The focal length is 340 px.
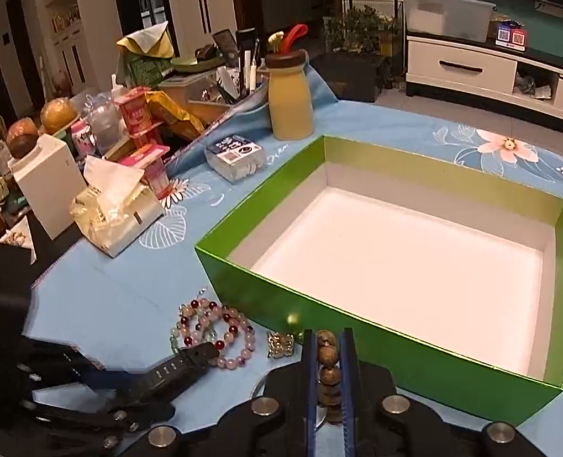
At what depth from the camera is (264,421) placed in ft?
0.236

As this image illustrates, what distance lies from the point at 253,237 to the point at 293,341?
10.9cm

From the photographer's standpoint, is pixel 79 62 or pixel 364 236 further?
pixel 79 62

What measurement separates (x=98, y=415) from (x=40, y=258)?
36.7 cm

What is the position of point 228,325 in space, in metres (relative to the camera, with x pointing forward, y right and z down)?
(0.290, -0.048, 0.084)

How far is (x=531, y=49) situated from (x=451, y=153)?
1.652 m

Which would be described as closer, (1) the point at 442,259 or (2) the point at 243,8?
(1) the point at 442,259

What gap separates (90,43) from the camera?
9.277 ft

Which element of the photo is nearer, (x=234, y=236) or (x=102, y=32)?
(x=234, y=236)

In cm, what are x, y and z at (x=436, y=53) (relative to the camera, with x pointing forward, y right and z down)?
(149.5, 78.1, -95.3)

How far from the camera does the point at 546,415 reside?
0.168 meters

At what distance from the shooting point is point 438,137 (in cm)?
48.6

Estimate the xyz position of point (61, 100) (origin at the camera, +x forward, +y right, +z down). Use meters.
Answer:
(0.656, -0.543, -0.314)

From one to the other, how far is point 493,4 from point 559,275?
1710 millimetres

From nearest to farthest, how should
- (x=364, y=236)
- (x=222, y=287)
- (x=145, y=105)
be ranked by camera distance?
(x=222, y=287)
(x=364, y=236)
(x=145, y=105)

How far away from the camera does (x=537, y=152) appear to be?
0.424 m

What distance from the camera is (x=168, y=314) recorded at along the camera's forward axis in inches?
12.16

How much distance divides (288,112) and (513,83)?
1.540 meters

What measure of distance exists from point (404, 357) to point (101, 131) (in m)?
0.658

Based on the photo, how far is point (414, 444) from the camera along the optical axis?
5.9cm

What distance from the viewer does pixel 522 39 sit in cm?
122.2

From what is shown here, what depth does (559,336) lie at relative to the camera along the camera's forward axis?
0.159 m

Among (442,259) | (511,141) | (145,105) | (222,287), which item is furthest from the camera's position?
(145,105)
